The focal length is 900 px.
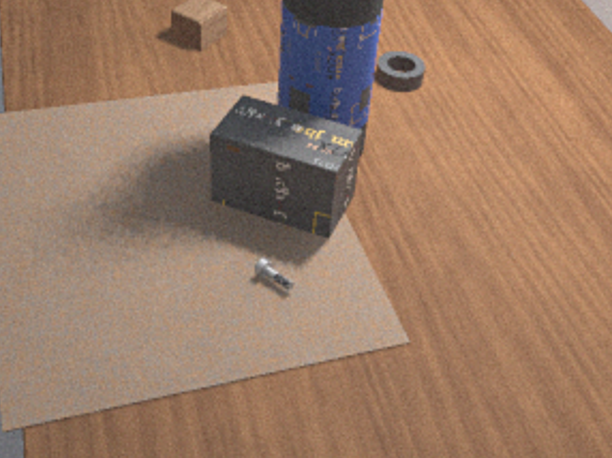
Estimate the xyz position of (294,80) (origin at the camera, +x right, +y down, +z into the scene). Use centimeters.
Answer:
(-1.0, -13.3, 80.4)

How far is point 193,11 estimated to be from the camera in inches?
38.97

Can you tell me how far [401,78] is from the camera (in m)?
0.957

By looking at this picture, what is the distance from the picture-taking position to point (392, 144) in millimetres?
901

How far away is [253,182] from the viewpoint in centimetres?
78.3

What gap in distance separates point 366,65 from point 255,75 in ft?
0.681

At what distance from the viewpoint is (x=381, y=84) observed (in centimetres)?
97.5

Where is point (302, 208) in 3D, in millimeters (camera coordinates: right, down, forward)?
(-2, -18, 780)

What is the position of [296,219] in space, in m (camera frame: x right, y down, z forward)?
(-0.008, -0.009, 0.791)

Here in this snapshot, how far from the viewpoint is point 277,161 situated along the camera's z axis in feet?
2.482

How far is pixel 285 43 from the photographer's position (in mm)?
793

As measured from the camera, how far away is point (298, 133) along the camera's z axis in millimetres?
773

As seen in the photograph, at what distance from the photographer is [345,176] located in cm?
77.6

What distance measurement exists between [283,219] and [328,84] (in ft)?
0.411
